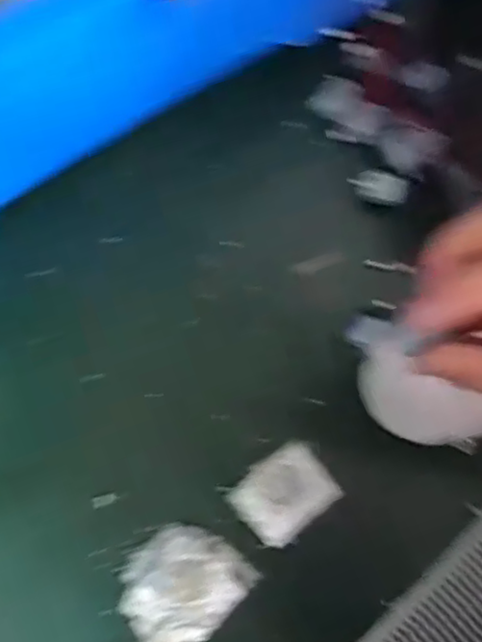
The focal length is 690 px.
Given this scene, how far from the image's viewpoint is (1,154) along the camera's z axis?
34.3 centimetres

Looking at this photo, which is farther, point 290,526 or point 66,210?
point 66,210

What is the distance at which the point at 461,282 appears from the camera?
0.779 ft

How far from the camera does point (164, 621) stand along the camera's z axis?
0.356 m

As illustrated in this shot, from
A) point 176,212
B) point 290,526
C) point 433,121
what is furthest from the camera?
point 176,212

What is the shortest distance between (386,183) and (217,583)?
0.781 feet

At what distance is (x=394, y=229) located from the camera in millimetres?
409

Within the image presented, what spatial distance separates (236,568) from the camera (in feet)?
1.205

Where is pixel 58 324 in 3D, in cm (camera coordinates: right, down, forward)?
(-12.4, 0.2, 46.9)

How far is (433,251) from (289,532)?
19.2 centimetres

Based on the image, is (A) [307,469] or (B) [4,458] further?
(B) [4,458]

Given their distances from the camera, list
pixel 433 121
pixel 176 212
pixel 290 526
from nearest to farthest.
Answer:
1. pixel 290 526
2. pixel 433 121
3. pixel 176 212

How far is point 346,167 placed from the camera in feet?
1.351

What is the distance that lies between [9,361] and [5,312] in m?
0.033

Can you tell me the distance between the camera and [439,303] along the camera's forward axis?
0.239m

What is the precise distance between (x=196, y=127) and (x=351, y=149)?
0.101 m

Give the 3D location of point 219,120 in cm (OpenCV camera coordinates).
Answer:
(-1.3, -12.7, 43.6)

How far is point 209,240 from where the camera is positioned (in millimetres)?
454

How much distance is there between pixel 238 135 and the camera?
1.423ft

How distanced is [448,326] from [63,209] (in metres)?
0.298

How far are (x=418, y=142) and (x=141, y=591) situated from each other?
0.293 m

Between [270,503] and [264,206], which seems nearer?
[270,503]

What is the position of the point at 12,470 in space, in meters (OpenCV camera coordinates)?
(-0.149, 0.098, 0.456)
